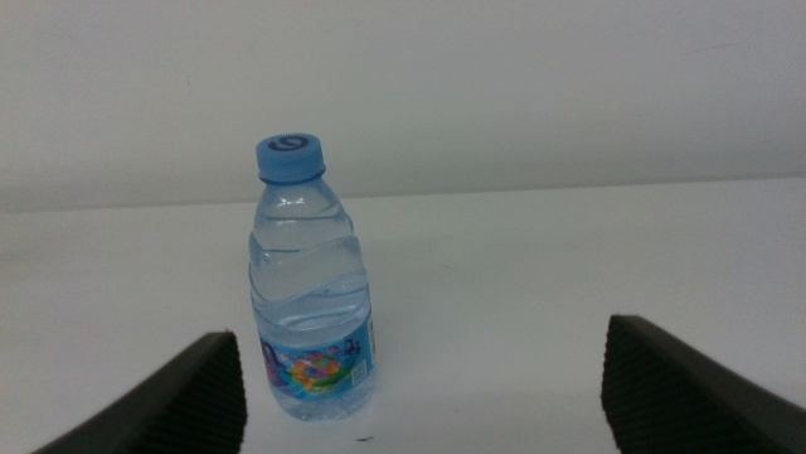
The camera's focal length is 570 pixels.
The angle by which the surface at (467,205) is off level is 0°.
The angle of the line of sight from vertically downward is 62°.
